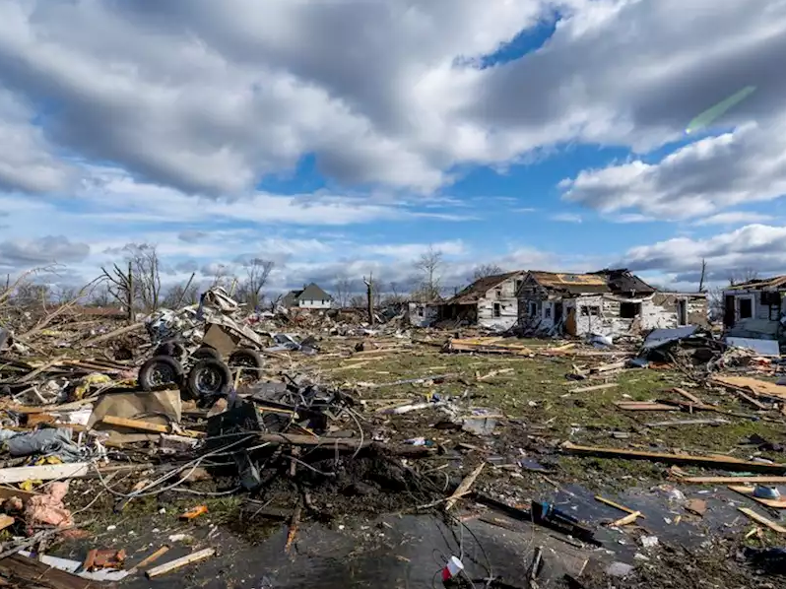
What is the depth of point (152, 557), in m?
4.715
